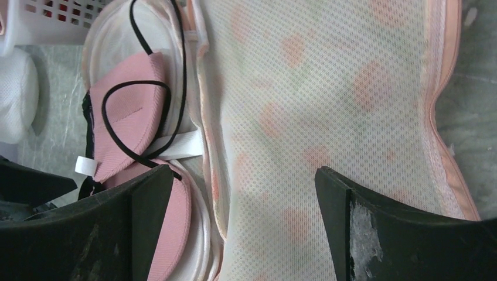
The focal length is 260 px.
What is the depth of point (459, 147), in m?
0.13
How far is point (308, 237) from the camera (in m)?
0.16
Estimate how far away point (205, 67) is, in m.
0.23
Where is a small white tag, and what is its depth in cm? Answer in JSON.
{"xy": [85, 168], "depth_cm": 23.9}
